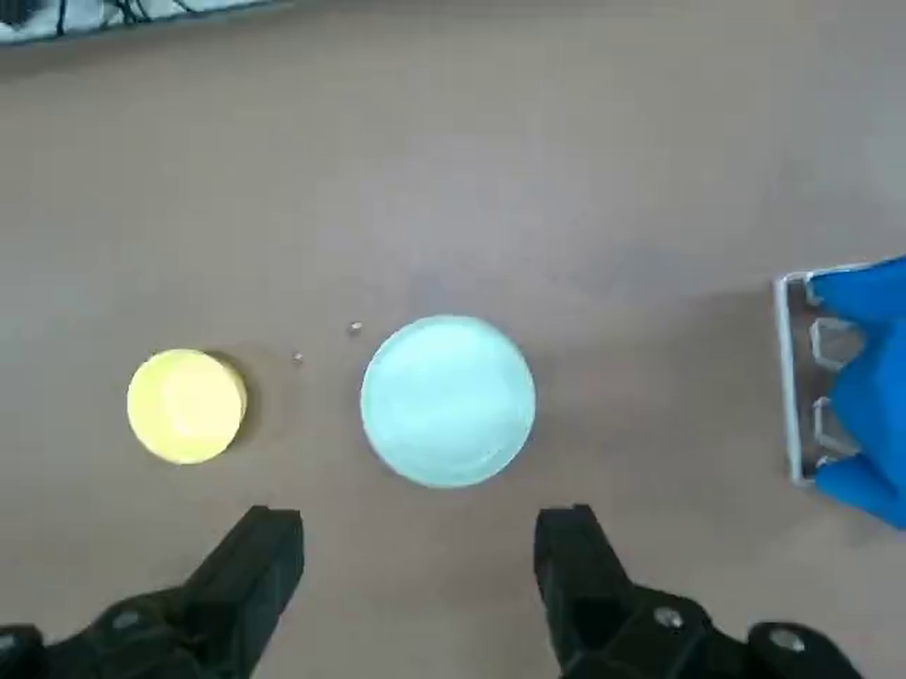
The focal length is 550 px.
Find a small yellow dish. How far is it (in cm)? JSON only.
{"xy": [184, 406], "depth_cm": 59.8}
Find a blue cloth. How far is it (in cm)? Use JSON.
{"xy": [865, 382], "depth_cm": 47.0}
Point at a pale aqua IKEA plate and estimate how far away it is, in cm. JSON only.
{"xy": [446, 401], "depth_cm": 59.8}
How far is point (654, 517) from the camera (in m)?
0.610
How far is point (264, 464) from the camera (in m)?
0.610
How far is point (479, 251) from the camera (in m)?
0.583
